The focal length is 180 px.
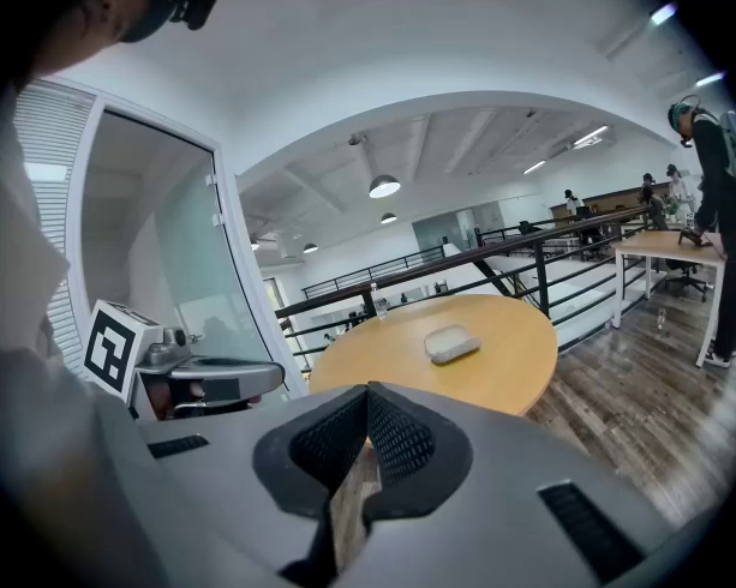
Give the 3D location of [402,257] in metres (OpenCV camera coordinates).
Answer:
(1.204, -1.271, 6.144)

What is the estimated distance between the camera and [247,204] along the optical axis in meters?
3.441

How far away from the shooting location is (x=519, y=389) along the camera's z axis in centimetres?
31.4

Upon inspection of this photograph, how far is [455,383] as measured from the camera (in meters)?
0.422

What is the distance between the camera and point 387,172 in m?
4.581

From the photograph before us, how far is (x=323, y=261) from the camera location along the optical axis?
6.439 metres

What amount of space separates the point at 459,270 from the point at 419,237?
2.105m

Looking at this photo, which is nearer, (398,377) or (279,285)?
(398,377)

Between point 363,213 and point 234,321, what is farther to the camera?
point 363,213

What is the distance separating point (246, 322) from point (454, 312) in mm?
1234

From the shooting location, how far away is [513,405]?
0.944 ft

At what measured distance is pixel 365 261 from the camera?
20.719ft

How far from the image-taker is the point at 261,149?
1.034 meters

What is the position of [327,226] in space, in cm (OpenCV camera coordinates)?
(-144.0, -237.6, 607.3)

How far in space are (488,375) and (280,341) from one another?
4.067 feet

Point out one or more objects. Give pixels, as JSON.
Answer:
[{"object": "case", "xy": [450, 343]}]

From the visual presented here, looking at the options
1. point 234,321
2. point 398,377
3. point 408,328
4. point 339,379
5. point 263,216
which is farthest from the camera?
point 263,216

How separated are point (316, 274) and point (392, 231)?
10.302ft
